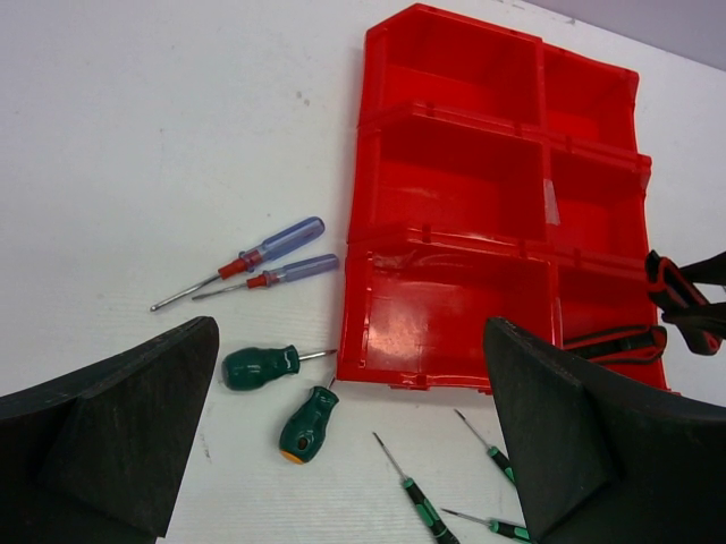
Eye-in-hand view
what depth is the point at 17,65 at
37.3 cm.
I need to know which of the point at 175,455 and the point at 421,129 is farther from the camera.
The point at 421,129.
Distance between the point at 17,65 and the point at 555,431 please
48.7 cm.
